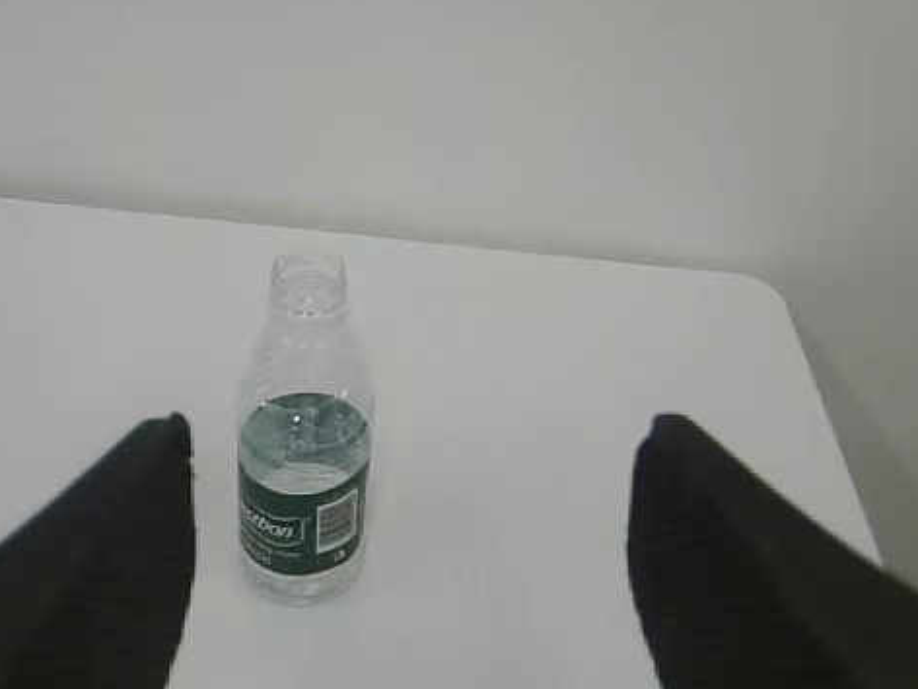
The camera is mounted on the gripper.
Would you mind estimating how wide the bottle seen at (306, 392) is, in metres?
Close to 0.054 m.
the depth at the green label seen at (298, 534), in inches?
It's roughly 16.2 in from the lens.
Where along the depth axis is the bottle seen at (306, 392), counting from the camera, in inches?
Approximately 15.2 in.
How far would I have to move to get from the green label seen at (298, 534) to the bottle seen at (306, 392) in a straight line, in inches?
The distance is about 2.7 in.
